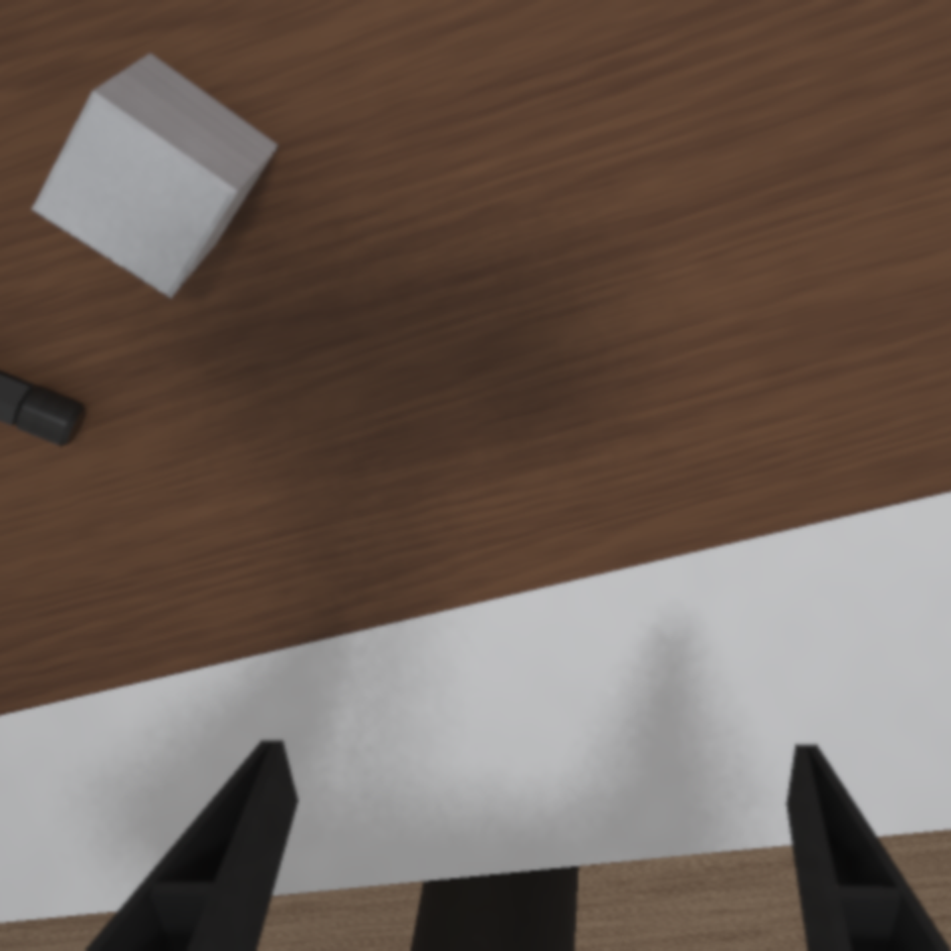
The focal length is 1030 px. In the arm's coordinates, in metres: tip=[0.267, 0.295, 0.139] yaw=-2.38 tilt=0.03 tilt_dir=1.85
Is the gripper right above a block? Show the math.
Block: at (153, 173)
Spot straight below the gripper: (570, 446)
Offset right in the picture ~ -0.060 m
Offset up in the picture ~ 0.064 m
Picture right, in the arm's axes = (cos(yaw), sin(yaw)) = (cos(-2.38), sin(-2.38)) = (-0.724, -0.690)
Picture up, in the arm's axes = (-sin(yaw), cos(yaw)) = (0.690, -0.724)
Move = offset right * picture right + offset up * picture up = -0.060 * (-0.724, -0.690) + 0.064 * (0.690, -0.724) = (0.088, -0.005) m
New position = tip + move = (0.267, 0.295) + (0.088, -0.005) = (0.355, 0.290) m
Distance to move = sqrt(0.088**2 + (-0.005)**2) = 0.088 m
Lined up (within 0.02 m)? 0.088 >= 0.02, so no
